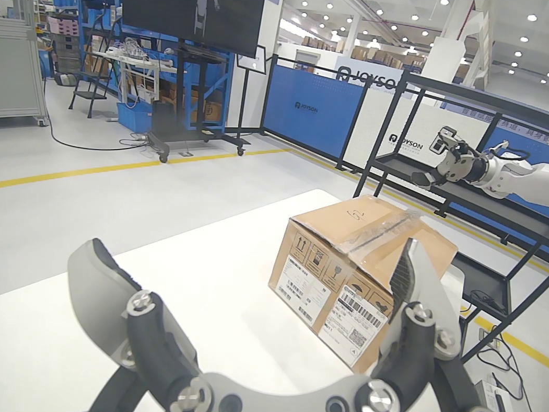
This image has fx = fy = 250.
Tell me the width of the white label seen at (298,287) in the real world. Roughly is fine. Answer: 0.10 meters
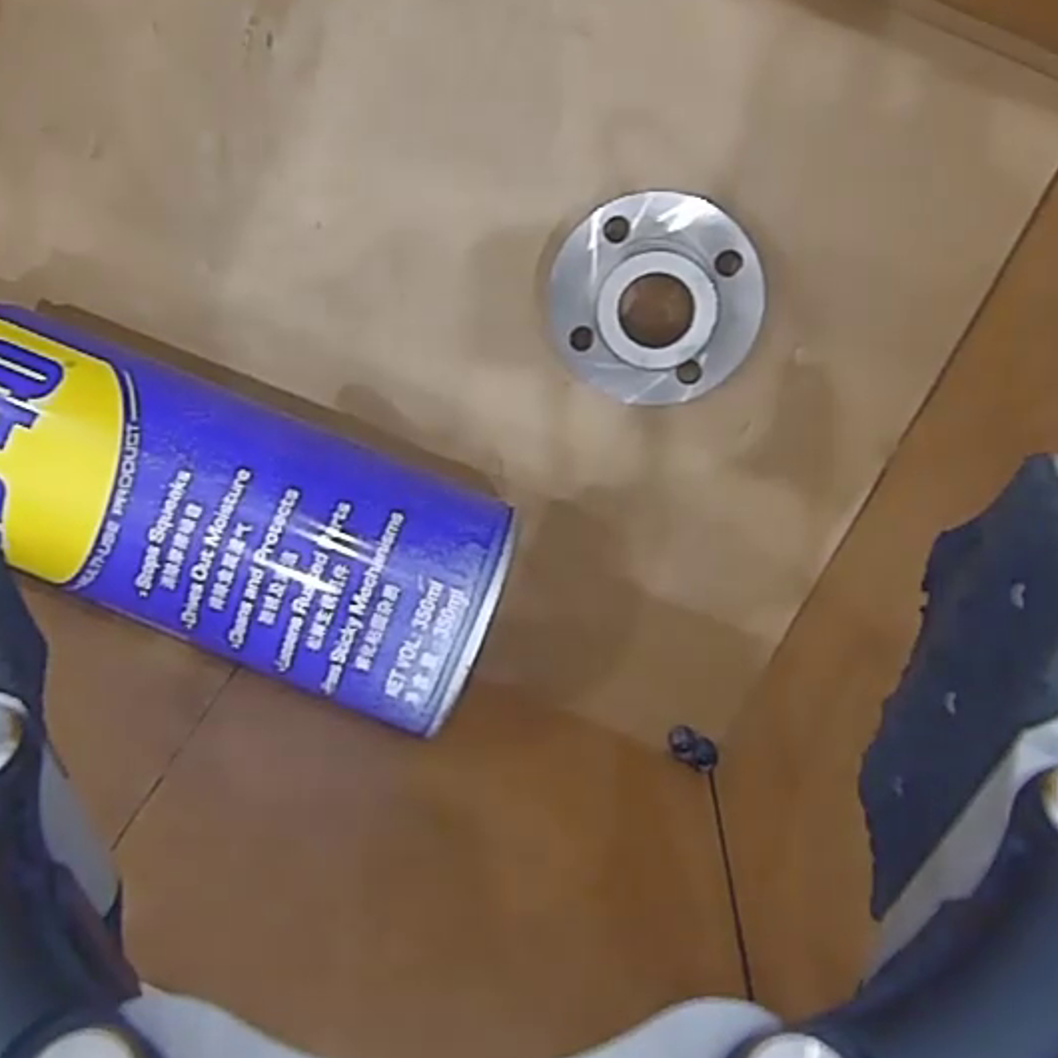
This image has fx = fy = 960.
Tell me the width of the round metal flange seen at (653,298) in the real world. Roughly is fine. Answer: 0.06 meters
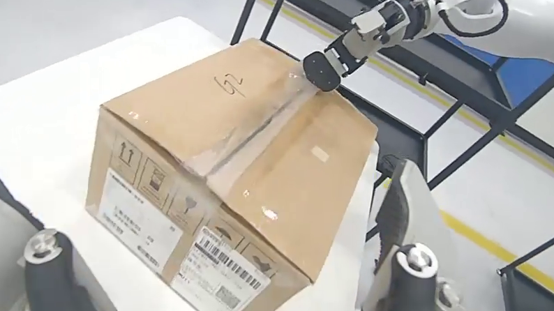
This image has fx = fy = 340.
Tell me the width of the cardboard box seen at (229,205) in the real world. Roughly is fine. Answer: 0.23 meters
